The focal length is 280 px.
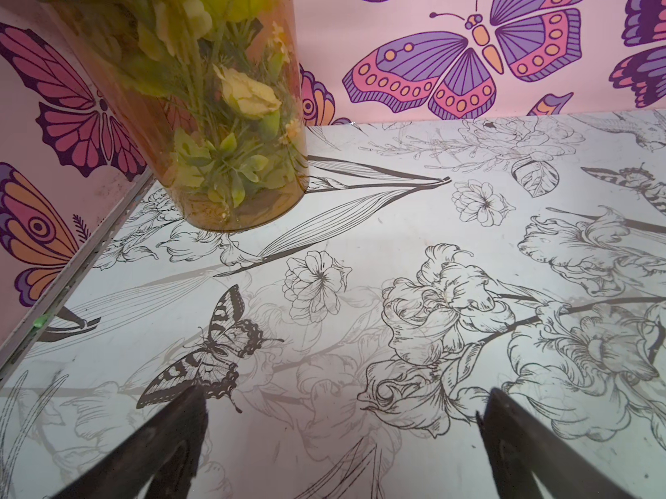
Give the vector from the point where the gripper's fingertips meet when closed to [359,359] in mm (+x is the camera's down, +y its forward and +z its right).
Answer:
(18, 85, 13)

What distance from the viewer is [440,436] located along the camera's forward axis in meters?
0.151

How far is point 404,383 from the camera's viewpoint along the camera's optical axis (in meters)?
0.169

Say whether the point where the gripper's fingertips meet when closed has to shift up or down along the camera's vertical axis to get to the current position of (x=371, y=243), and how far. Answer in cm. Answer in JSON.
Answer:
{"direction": "up", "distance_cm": 5.4}

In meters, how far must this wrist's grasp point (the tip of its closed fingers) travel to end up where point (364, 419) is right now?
0.078

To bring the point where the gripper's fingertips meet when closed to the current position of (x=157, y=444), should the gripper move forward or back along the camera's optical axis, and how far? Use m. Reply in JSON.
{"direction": "back", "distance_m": 0.023}

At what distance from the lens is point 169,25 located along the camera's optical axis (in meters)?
0.166

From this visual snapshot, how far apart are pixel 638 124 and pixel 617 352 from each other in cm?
33.2

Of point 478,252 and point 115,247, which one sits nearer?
point 478,252

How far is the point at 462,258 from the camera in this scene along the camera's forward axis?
225 mm

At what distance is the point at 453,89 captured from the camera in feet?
1.249

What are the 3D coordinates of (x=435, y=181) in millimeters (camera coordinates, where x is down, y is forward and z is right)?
(-69, 293, 110)

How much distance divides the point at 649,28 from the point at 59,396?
0.677 metres

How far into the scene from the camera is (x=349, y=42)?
13.85 inches

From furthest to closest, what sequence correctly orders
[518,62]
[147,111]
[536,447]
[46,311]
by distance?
1. [518,62]
2. [46,311]
3. [147,111]
4. [536,447]

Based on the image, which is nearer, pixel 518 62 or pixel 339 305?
pixel 339 305

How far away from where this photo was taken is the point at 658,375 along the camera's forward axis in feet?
0.516

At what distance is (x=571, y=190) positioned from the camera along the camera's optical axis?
10.43 inches

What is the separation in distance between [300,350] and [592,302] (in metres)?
0.207

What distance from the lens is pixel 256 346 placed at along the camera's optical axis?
0.195 m

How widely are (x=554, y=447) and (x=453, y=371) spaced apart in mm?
109

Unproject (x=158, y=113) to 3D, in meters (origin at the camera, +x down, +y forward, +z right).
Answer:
(-0.089, 0.199, -0.121)

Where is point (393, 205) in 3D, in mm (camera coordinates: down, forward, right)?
(-41, 274, 60)

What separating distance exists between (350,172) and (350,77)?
15.4cm

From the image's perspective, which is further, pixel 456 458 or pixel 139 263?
pixel 139 263

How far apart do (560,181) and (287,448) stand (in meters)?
0.330

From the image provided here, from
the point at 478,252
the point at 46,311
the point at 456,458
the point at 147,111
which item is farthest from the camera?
the point at 46,311
